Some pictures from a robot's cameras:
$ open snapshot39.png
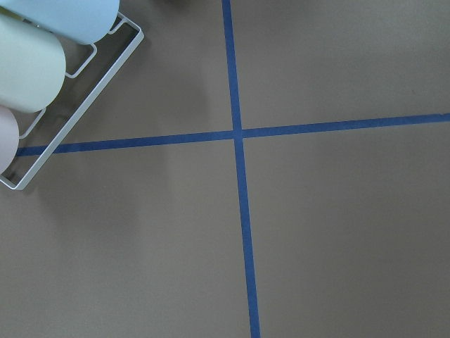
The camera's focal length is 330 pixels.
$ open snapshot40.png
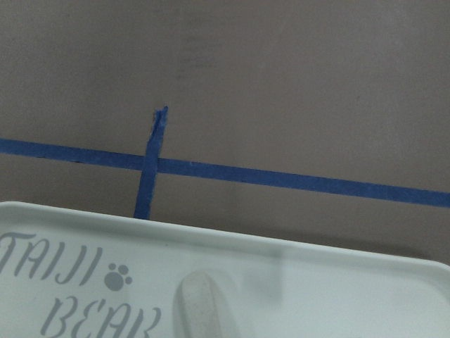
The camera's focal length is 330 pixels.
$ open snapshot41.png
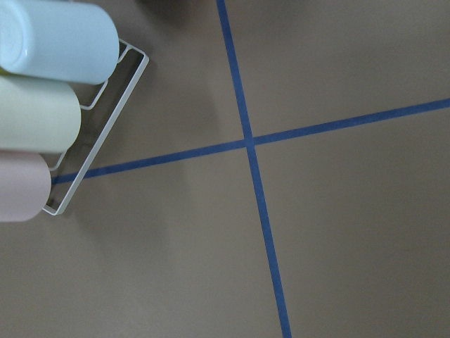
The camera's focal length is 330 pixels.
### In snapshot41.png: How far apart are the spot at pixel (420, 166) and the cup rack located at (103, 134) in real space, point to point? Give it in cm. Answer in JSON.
{"answer_cm": 36.8}

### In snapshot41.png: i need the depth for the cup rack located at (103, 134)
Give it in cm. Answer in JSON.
{"answer_cm": 39.7}

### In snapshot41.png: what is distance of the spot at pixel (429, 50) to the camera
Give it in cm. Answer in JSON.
{"answer_cm": 36.2}

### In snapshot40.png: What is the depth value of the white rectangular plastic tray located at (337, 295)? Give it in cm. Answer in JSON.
{"answer_cm": 19.4}

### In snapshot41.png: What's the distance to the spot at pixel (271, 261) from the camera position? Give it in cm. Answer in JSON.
{"answer_cm": 37.8}

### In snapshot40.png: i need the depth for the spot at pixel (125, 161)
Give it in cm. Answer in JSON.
{"answer_cm": 21.4}

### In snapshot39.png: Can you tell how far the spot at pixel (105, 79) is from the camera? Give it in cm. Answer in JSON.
{"answer_cm": 37.0}

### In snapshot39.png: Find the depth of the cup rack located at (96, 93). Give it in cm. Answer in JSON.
{"answer_cm": 37.1}

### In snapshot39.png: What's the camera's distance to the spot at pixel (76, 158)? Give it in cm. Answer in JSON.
{"answer_cm": 36.7}

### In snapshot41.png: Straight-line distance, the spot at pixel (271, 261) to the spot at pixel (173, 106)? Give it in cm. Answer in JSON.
{"answer_cm": 21.5}

